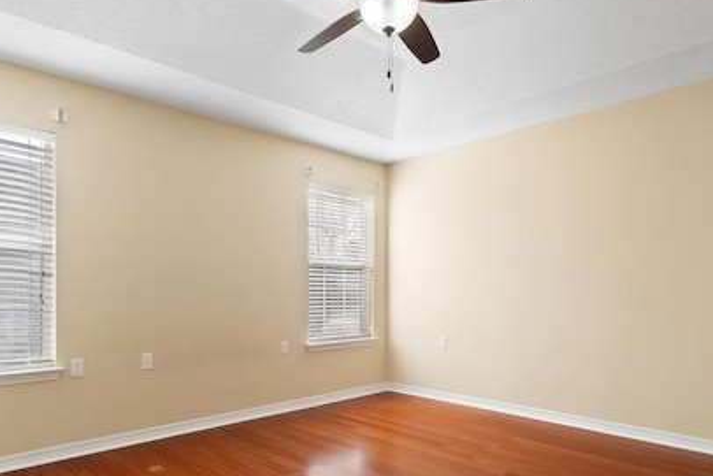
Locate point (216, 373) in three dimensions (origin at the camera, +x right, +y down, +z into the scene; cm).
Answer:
(-119, 116, 375)

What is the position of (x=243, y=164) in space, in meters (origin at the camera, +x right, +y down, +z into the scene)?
(-1.01, -0.63, 4.14)

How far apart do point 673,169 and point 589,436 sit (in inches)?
83.2

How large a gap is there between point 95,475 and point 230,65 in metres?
2.79

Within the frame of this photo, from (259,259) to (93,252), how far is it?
4.50 ft

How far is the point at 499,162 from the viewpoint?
14.8ft

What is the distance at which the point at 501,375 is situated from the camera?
14.0 feet

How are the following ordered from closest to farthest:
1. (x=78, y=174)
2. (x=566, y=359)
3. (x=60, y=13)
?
(x=60, y=13) → (x=78, y=174) → (x=566, y=359)

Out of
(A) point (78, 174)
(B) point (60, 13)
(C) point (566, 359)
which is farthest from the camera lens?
(C) point (566, 359)

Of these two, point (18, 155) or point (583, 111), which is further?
point (583, 111)

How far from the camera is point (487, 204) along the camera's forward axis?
456 centimetres

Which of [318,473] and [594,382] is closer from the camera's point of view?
[318,473]

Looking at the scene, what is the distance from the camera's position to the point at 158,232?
11.6 ft

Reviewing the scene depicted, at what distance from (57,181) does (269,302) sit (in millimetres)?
1908

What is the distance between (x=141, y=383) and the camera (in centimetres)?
331

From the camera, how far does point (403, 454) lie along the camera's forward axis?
307 centimetres

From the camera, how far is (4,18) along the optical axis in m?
2.58

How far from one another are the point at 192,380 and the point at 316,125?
2.41m

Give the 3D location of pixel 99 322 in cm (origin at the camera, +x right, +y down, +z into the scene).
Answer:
(-185, 62, 317)

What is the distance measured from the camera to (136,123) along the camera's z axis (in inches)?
139

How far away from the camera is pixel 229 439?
332cm

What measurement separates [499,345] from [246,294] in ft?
7.92
